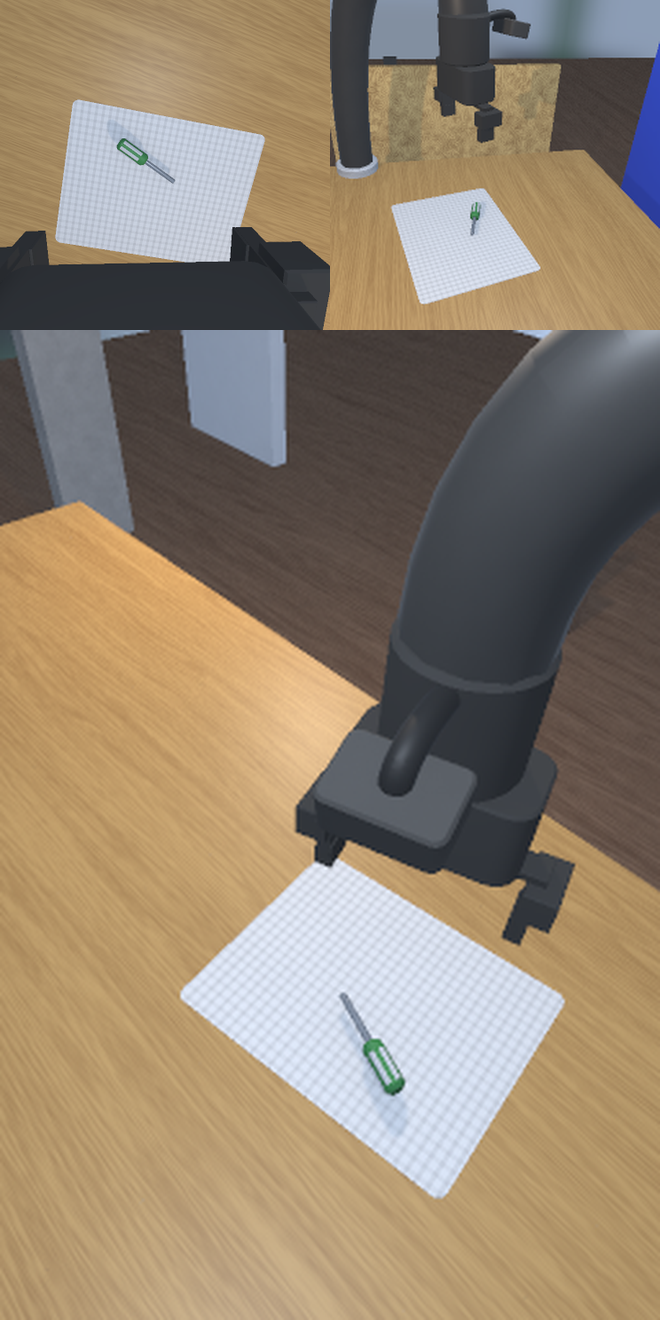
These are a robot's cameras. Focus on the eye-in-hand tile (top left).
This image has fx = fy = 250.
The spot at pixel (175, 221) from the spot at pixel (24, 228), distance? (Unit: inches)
8.4 in.
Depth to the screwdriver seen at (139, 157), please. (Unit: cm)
32.0 cm.
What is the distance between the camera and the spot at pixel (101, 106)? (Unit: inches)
12.5 in.
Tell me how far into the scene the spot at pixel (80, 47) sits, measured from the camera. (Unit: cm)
30.2 cm.
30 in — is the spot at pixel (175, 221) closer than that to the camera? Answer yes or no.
Yes.
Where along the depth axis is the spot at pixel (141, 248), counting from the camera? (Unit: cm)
36.5 cm.
